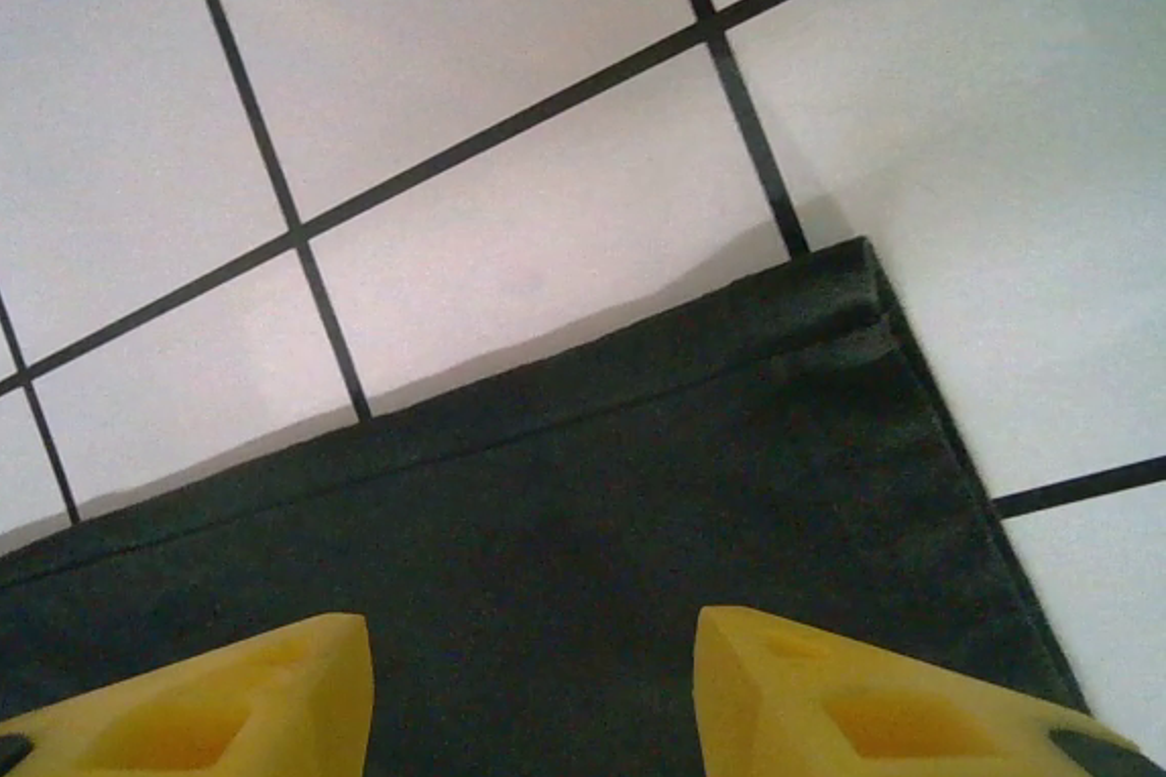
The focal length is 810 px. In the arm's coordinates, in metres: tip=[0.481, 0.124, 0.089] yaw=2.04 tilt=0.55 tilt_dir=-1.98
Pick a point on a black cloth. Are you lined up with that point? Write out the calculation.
Black cloth: pixel (530, 529)
Spot straight below the gripper: (661, 511)
Error right in the image ≈ -0.028 m
Error up in the image ≈ -0.006 m
Image right, in the arm's axes = (cos(yaw), sin(yaw)) = (cos(2.04), sin(2.04)) = (-0.452, 0.892)
Image up, in the arm's axes = (-sin(yaw), cos(yaw)) = (-0.892, -0.452)
Move = error right · image right + error up · image up = -0.028 · (-0.452, 0.892) + (-0.006) · (-0.892, -0.452) = (0.018, -0.022) m
Target = tip + move = (0.481, 0.124) + (0.018, -0.022) = (0.499, 0.102) m
Length of the move = √(0.018² + (-0.022)²) = 0.028 m
Lined up (within 0.02 m)? 0.028 ≥ 0.02, so no
